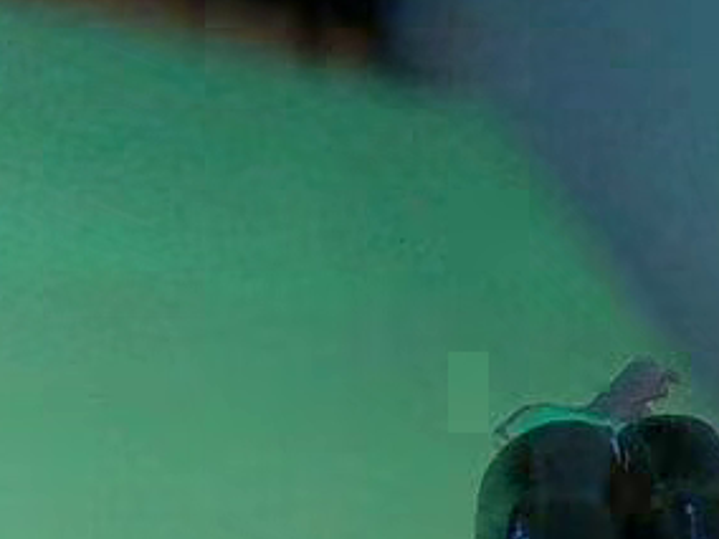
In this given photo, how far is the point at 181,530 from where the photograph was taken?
0.29m

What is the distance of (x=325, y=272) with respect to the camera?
0.42 meters

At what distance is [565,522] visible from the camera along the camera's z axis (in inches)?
2.80

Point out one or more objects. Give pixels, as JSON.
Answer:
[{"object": "keys", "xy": [636, 393]}]

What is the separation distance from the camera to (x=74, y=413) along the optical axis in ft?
1.03

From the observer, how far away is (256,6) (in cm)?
88.5

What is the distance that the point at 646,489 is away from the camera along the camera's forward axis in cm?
7.9

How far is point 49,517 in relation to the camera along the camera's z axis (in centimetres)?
27.9

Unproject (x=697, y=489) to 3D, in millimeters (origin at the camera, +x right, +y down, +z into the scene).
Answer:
(26, 17, 75)

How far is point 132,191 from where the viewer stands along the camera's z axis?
1.398 feet
